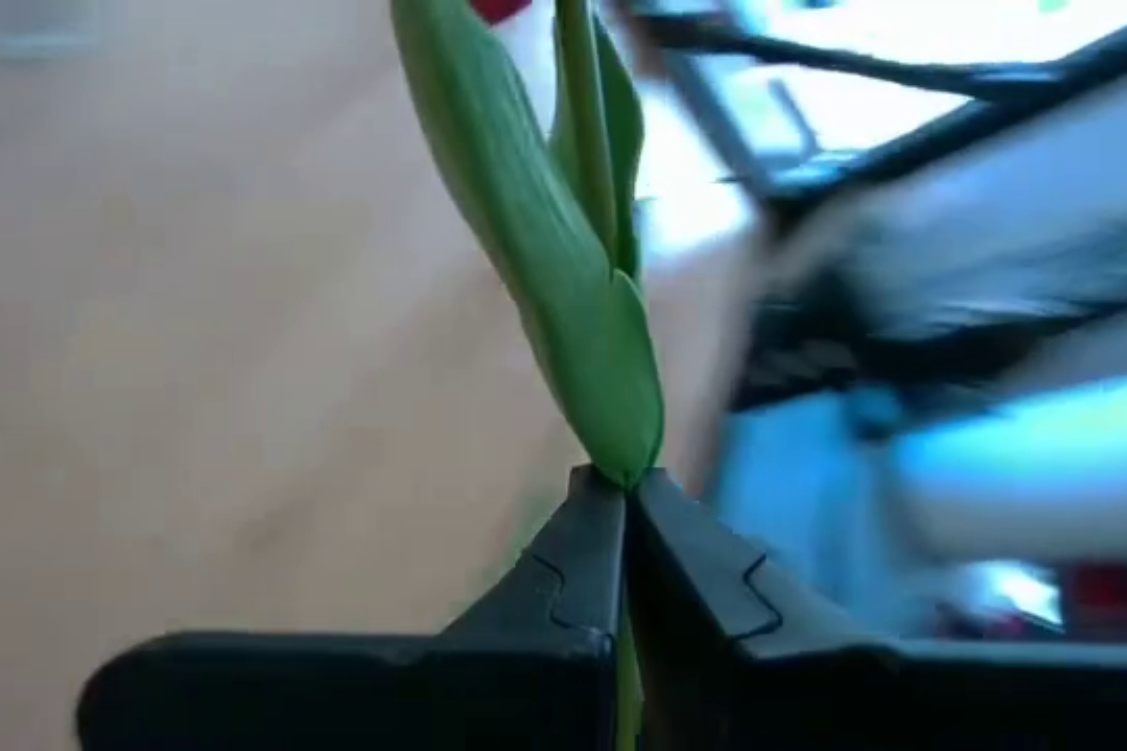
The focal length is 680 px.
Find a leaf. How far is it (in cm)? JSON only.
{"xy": [577, 299], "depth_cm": 9.9}
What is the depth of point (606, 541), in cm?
7.8
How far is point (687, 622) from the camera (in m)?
0.061
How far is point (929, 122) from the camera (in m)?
0.604
